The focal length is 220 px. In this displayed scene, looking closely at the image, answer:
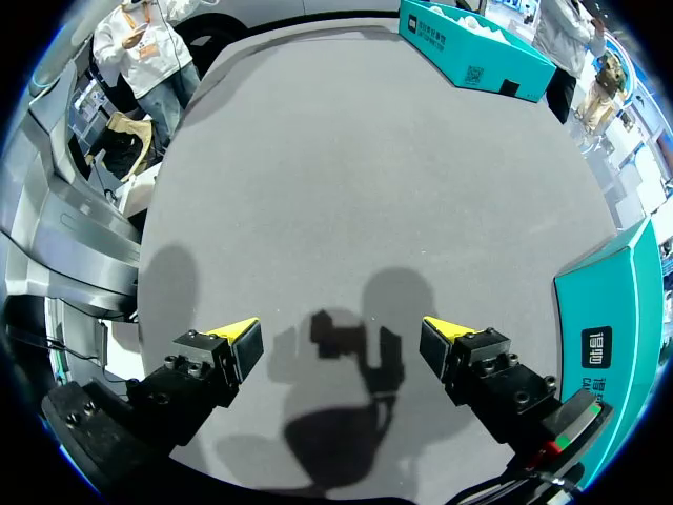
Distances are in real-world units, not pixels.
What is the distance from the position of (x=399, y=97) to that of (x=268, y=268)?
0.347 m

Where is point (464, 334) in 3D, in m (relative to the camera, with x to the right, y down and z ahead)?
(0.051, 0.039, 0.077)

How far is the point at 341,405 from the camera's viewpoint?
0.600 ft

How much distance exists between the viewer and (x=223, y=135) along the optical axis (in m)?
0.323

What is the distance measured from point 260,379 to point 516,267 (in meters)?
0.328

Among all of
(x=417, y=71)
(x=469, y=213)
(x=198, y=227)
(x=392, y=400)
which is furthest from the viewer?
(x=417, y=71)

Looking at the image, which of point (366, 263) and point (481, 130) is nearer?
point (366, 263)

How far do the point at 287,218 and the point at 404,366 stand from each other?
8.22 inches

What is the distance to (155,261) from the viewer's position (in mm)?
252

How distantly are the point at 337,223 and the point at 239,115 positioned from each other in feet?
0.986

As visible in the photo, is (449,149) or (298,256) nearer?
(298,256)

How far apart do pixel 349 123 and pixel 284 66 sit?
0.294m

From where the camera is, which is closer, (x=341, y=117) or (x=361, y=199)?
(x=361, y=199)

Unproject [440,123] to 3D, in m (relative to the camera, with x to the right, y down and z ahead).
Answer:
(0.158, -0.189, 0.296)

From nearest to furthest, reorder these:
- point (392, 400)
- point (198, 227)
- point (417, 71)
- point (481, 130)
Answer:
point (392, 400), point (198, 227), point (481, 130), point (417, 71)

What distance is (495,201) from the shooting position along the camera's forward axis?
245 millimetres

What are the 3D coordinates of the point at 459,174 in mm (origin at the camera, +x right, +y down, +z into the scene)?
(159, -92, 262)

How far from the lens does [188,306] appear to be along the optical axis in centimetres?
22.7

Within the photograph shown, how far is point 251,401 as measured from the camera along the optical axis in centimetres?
18.7

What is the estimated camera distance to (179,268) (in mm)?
245

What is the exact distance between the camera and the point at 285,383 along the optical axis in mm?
194

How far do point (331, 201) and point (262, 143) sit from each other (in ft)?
0.513

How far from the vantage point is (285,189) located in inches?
10.64
